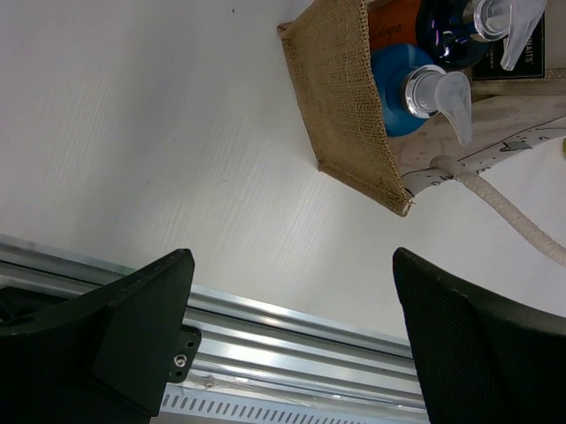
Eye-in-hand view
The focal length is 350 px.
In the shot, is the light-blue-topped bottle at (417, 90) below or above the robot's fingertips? Above
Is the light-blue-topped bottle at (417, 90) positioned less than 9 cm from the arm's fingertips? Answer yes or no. No
